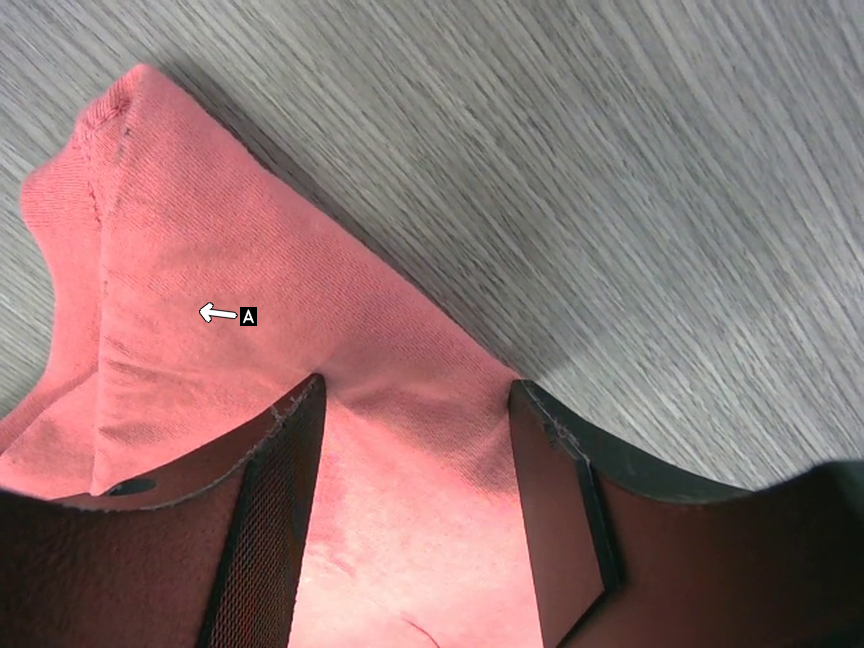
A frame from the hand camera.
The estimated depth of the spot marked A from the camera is 5.5 inches.
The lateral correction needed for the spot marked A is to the left.
